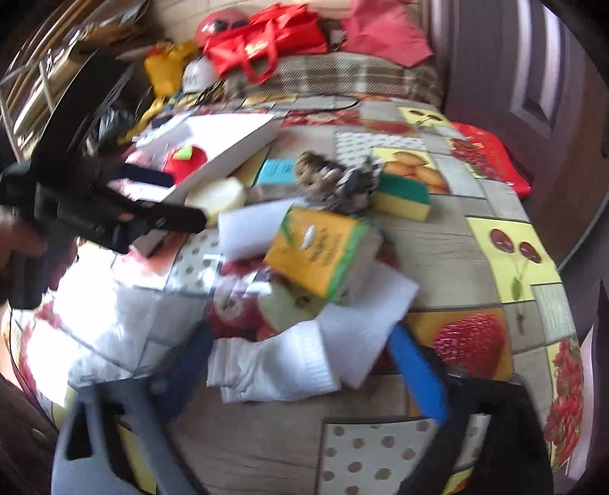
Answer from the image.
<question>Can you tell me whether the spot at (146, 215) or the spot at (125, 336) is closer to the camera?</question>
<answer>That would be the spot at (146, 215).</answer>
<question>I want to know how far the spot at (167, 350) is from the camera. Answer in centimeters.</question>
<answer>That's 16.3 cm.</answer>
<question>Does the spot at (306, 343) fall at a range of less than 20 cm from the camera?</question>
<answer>yes</answer>
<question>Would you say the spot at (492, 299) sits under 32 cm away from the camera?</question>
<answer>yes</answer>
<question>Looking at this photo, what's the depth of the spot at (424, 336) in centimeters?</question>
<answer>Depth: 15.5 cm.</answer>
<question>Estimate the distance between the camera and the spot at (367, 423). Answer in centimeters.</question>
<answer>12.3 cm or so.</answer>
